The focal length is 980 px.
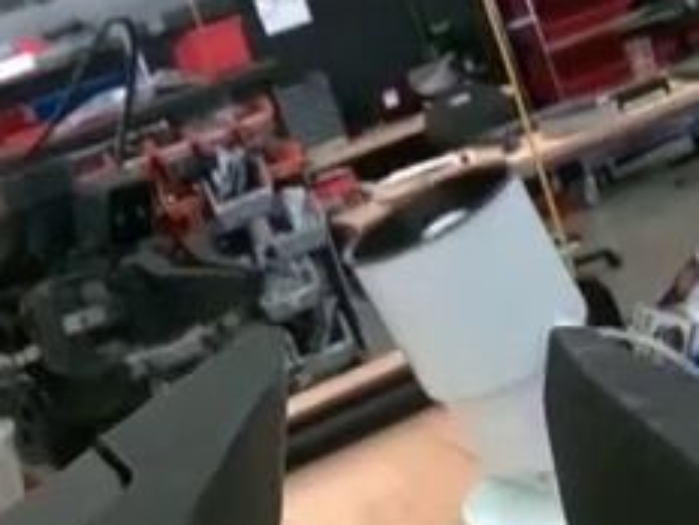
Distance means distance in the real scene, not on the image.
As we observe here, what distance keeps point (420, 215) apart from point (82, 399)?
302 mm

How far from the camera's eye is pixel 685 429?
8.0 centimetres

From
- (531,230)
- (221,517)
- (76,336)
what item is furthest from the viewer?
(76,336)

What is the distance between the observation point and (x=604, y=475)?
0.299 ft

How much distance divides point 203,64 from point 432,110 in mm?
1658

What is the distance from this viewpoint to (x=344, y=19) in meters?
4.878

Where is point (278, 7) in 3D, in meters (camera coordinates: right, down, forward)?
(-0.359, -1.282, 4.813)

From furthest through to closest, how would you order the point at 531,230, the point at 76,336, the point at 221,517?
the point at 76,336 → the point at 531,230 → the point at 221,517

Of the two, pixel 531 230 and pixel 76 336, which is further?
pixel 76 336

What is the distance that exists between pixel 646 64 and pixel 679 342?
3.358 feet

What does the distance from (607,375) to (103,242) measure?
0.578 metres

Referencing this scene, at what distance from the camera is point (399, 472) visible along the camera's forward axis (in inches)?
27.73

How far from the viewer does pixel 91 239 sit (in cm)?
65.0

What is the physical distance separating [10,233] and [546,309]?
36.2 centimetres

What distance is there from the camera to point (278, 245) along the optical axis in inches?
92.15

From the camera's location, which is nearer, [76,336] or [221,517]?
[221,517]

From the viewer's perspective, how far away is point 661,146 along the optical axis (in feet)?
16.233

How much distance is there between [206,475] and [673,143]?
16.955 ft

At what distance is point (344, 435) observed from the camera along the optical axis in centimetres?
78.9

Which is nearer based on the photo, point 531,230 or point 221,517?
point 221,517

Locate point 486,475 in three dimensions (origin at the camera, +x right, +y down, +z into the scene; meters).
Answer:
(0.079, 0.123, 0.580)

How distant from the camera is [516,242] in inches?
20.02

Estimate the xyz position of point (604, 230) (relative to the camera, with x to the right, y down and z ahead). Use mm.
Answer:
(1109, -144, 4294)
